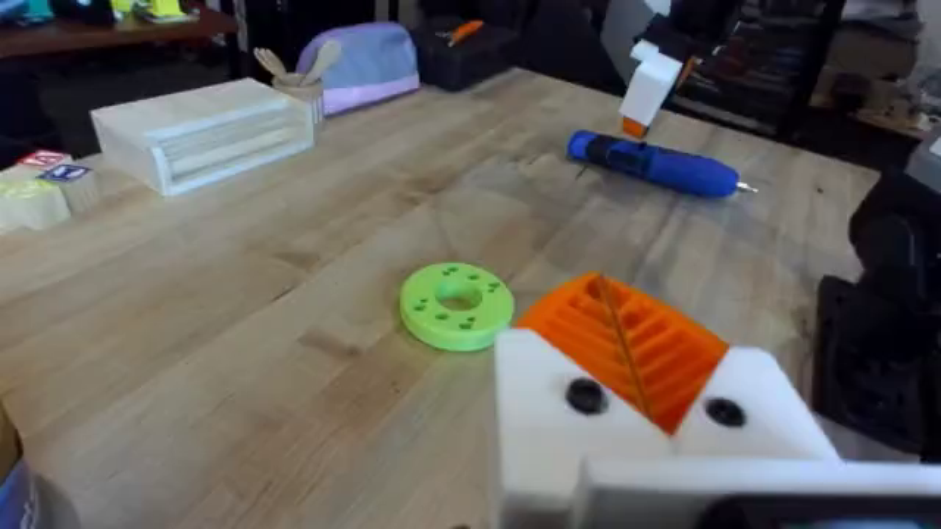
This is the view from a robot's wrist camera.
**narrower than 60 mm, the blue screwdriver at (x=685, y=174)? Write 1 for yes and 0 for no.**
1

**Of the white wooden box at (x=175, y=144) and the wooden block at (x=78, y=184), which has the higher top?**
the white wooden box

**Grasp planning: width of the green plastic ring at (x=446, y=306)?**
87 mm

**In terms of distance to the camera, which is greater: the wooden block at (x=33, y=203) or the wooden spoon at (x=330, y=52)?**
the wooden spoon

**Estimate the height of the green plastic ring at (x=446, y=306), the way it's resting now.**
22 mm

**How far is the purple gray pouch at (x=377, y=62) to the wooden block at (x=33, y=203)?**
463 mm

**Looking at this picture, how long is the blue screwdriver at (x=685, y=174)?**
249 mm

